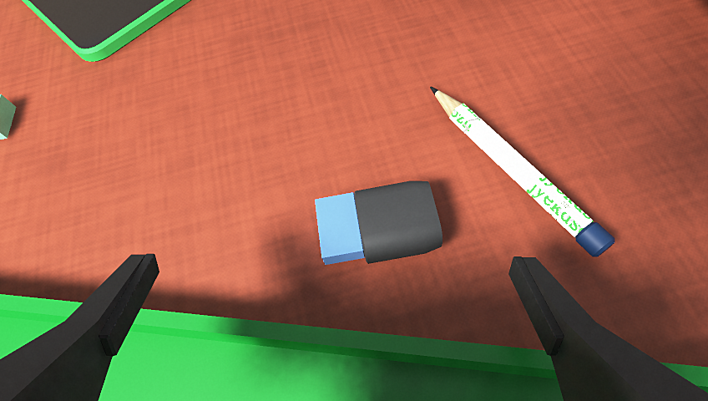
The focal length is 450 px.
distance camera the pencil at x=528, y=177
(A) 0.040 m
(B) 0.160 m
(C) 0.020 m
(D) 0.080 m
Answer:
(B) 0.160 m
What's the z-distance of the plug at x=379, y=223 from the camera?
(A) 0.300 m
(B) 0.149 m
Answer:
(B) 0.149 m
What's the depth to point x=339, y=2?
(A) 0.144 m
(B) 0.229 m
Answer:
(B) 0.229 m
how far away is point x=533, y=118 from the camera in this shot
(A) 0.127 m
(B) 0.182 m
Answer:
(B) 0.182 m
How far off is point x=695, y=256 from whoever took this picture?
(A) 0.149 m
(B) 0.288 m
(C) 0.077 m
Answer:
(A) 0.149 m
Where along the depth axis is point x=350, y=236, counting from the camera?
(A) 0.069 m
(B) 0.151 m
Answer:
(B) 0.151 m
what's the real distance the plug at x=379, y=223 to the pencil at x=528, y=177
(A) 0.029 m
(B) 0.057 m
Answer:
(B) 0.057 m
